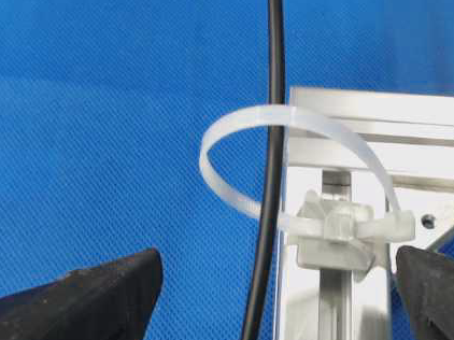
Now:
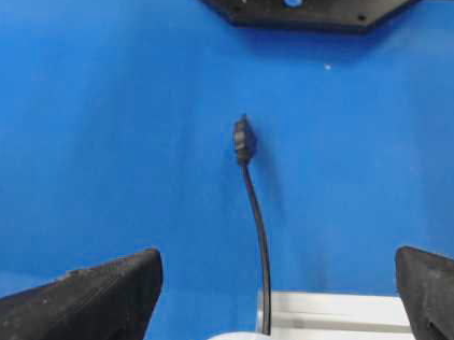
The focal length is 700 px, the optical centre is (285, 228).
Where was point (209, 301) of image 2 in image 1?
[216, 115]
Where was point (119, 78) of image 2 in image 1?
out of view
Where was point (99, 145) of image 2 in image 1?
out of view
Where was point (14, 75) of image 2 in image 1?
out of view
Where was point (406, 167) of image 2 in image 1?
out of view
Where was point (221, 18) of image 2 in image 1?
out of view
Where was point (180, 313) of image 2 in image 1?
[174, 130]
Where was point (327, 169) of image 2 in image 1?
out of view
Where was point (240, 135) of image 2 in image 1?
out of view
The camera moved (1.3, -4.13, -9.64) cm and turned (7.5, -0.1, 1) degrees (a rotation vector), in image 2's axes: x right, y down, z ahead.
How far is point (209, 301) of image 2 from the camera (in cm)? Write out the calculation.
Same point in image 1: (216, 115)
Lens distortion: small
Without the rotation = (216, 115) rotated by (-7.5, 0.1, -1) degrees = (217, 209)
Parallax in y = 209 - 301 = -92 px
Pixels from centre = 209 - 228 = -19 px
Depth = (focal length * move down - pixels from centre * move ahead) / parallax = (700 * (-4.13) - (-19) * (-9.64)) / (-92) = (-2891 - 183.16) / (-92) = -3074.16 / (-92) = 33.4 cm
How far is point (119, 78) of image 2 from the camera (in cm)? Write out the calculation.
Same point in image 1: out of view, so can't triangulate
Depth ~ 40.9 cm
